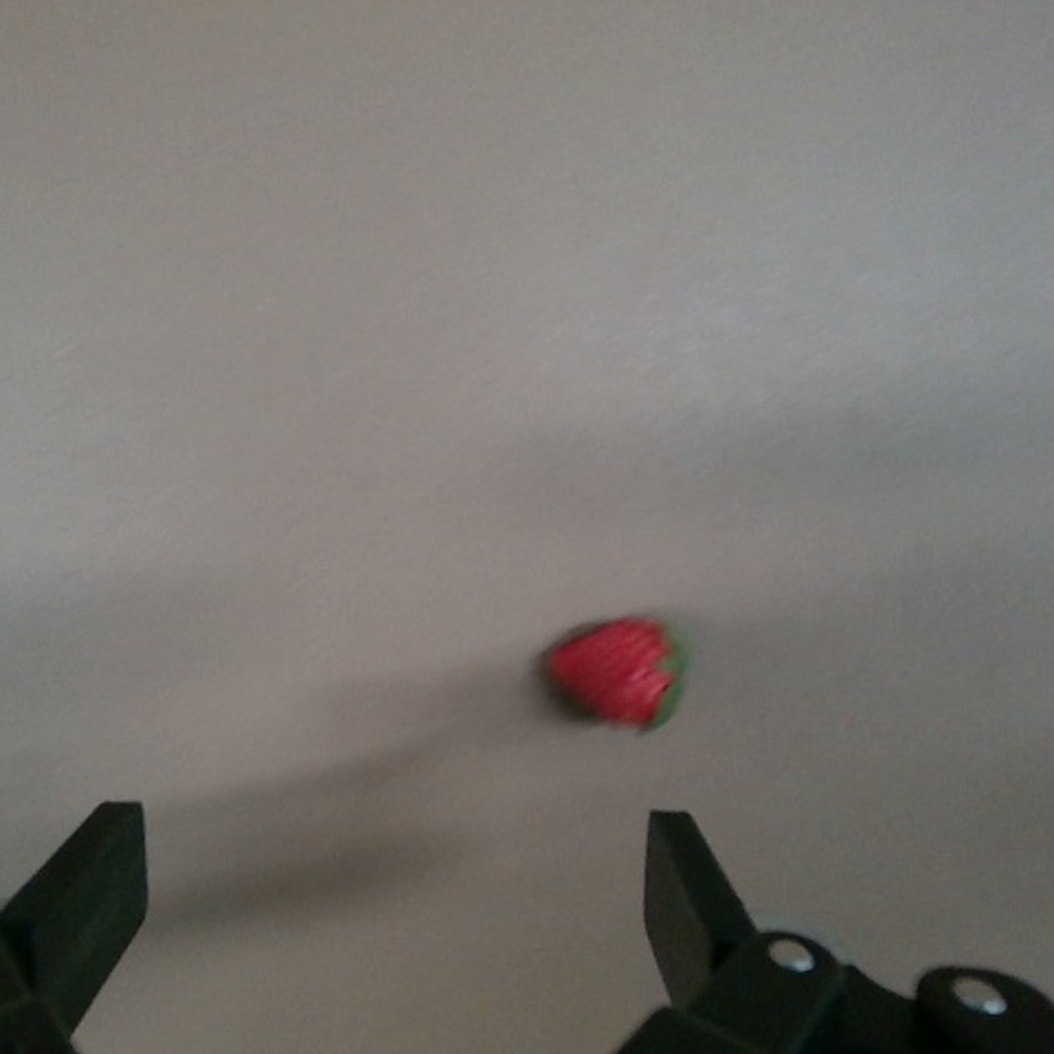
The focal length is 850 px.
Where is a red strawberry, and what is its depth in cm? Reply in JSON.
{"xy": [615, 668], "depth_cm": 22.7}
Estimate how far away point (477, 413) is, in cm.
24.0
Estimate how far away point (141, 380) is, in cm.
23.1
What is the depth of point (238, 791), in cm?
24.2
